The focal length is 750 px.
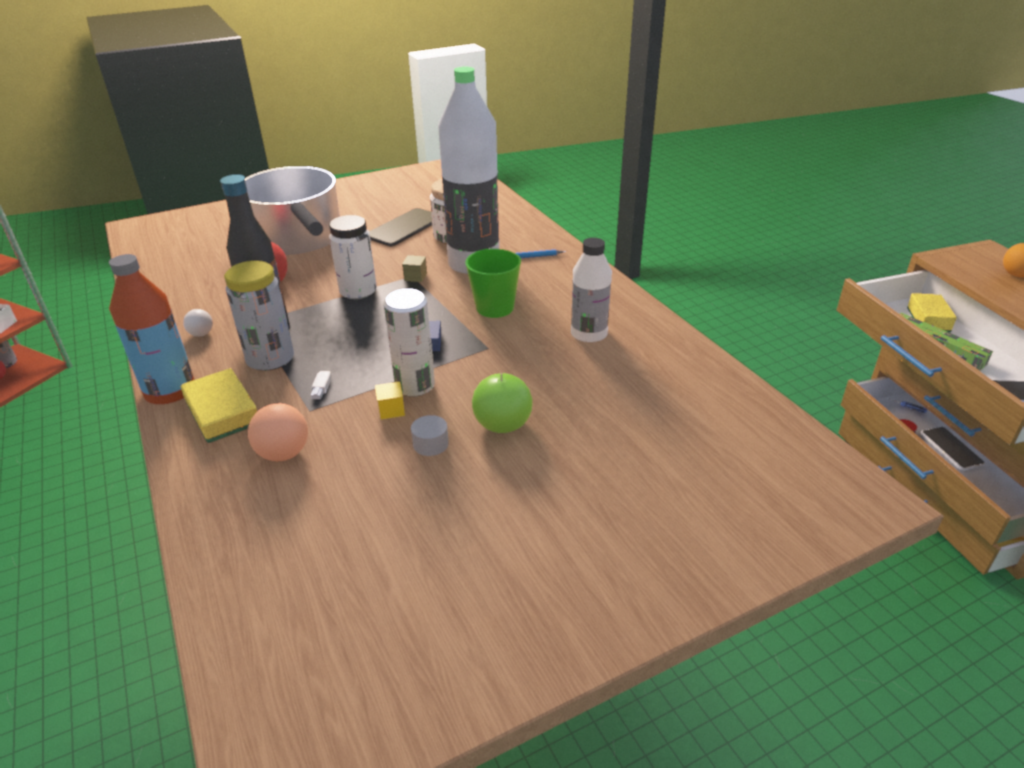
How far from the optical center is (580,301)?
104.1 cm

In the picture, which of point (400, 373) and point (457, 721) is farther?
point (400, 373)

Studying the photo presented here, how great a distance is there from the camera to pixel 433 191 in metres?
1.286

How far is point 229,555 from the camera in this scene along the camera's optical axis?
0.769 m

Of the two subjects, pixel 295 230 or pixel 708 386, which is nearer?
pixel 708 386

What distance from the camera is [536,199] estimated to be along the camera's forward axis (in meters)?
3.409

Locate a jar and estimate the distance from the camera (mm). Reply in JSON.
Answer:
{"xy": [259, 315], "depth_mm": 971}

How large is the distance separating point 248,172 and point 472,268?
2108 mm

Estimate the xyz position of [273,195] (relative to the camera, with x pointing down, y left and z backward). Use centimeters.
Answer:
(-35.1, 44.4, -139.9)

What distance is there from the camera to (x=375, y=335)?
1096 mm

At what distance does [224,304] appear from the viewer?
1.176 meters

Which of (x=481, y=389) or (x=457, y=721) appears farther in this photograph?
(x=481, y=389)

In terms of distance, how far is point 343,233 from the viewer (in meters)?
1.109

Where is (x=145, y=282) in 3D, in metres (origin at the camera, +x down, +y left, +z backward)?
(-0.122, 0.440, -0.902)

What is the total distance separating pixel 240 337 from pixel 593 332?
0.482 meters

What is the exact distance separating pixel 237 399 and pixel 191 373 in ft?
0.354

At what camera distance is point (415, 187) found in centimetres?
154.4

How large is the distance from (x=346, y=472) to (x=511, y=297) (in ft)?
1.286

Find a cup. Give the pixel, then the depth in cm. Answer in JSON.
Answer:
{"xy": [496, 286], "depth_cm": 108.8}
